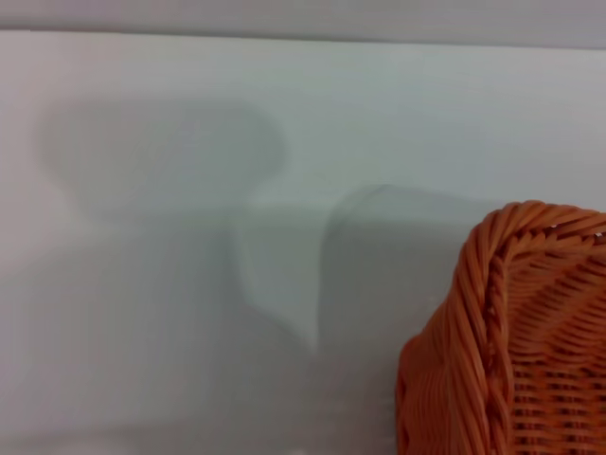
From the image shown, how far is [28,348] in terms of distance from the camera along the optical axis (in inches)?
10.07

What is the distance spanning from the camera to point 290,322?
28.0cm

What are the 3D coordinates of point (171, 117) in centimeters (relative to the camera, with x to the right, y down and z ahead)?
(-6.5, -5.9, 30.3)

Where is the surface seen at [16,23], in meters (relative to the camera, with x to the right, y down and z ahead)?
(-0.146, -0.108, 0.304)

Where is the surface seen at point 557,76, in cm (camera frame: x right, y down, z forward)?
(16.0, -9.4, 35.8)

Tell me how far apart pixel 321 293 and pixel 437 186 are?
91 millimetres

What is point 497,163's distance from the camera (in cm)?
33.0

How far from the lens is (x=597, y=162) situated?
343mm

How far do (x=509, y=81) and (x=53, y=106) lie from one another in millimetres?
258

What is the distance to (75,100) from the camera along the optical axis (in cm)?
29.6

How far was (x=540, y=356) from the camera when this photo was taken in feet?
0.87

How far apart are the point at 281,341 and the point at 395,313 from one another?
0.06 metres

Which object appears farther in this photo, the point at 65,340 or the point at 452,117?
the point at 452,117

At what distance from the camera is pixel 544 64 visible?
0.36 m

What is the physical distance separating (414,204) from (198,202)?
0.12 meters

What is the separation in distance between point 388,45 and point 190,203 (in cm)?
15.1

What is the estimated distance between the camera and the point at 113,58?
1.008ft

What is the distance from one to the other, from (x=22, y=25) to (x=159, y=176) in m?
0.11

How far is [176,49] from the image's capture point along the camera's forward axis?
0.32m
